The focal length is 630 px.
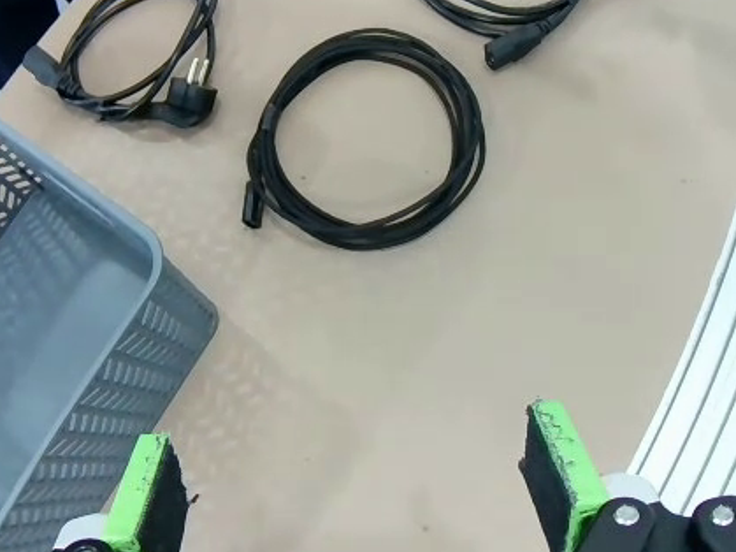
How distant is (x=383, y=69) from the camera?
0.465 metres

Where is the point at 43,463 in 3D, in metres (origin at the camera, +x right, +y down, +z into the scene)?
(-0.166, 0.097, 0.286)

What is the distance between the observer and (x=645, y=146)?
43.3 cm

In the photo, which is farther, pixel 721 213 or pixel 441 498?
pixel 721 213

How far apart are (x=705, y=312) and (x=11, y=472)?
60.8cm

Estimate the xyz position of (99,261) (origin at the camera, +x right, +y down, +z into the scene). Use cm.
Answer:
(-19.9, -1.0, 44.1)

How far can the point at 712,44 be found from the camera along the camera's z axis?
45.4 centimetres

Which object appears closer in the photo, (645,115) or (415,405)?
(415,405)

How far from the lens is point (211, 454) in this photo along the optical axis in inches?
15.70

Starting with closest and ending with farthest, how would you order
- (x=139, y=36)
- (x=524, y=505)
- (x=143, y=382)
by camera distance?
(x=143, y=382) < (x=524, y=505) < (x=139, y=36)

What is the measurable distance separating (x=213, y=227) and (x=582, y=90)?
293mm

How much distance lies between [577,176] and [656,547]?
37.2cm

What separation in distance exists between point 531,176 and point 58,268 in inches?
14.00

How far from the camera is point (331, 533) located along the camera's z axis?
380 millimetres

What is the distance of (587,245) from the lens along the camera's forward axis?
0.417 meters

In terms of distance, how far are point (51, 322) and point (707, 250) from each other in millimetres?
480

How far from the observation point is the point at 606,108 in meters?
0.444

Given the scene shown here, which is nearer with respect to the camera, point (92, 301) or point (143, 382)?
point (143, 382)

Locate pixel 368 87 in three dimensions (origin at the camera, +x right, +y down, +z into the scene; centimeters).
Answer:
(0.0, -14.2, 46.2)

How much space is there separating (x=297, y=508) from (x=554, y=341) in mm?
198

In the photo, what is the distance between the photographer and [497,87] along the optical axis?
454 millimetres

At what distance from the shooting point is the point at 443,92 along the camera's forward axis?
0.449 m

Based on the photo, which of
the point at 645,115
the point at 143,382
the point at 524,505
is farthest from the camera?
the point at 645,115
